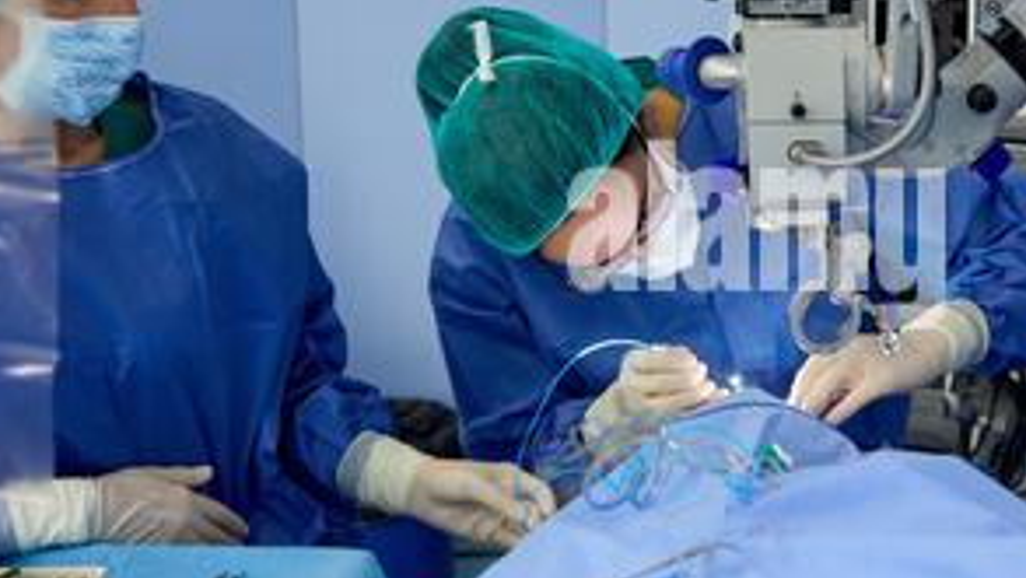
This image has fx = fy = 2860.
Find the real distance, not the image one, between pixel <68, 5> and the latex glove @ <446, 492>.
Answer:
Best guess: 0.51 metres.
Range to pixel <491, 359>?
Answer:
Around 2.56 metres.
The cable @ <915, 15> is it farther from camera than the latex glove @ <446, 492>?
Answer:
No
Does the white face mask @ <660, 232> fall at a range of less than 1.1 metres from the camera?
Answer:
No
Tell me how far into the scene pixel <68, 5> sits, measured from the camera.
Answer:
Somewhere near 2.38 metres.
